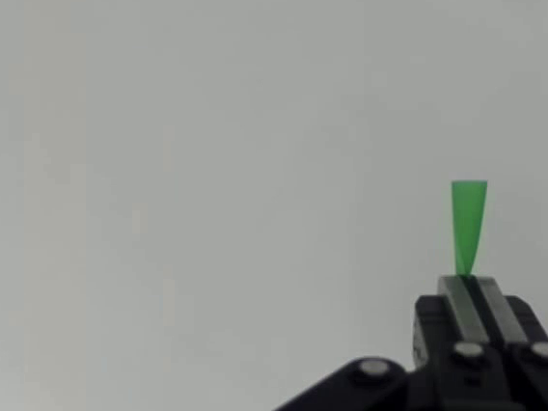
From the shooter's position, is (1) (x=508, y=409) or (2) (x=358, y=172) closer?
(1) (x=508, y=409)

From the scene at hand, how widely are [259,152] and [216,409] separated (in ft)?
0.393

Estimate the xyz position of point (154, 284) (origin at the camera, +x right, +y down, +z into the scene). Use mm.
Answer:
(-53, 36, 303)

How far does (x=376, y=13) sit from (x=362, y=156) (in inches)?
2.37

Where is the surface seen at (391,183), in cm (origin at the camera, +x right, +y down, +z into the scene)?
(5.2, -0.9, 28.6)

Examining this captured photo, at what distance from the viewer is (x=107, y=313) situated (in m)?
0.307

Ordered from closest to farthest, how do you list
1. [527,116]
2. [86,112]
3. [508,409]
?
[508,409] → [527,116] → [86,112]

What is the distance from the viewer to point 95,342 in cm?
30.9

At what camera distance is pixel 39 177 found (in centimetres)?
30.5

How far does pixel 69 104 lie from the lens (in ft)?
0.984

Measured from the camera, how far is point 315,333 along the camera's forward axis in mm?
296

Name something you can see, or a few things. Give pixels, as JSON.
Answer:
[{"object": "green straw", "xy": [468, 210]}]

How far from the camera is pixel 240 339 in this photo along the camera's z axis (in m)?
0.300

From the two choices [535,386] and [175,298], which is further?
[175,298]

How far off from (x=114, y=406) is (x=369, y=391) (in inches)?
8.96

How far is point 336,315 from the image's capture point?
29.4cm

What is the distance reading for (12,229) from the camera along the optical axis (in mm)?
308

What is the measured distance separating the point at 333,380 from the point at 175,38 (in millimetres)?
211
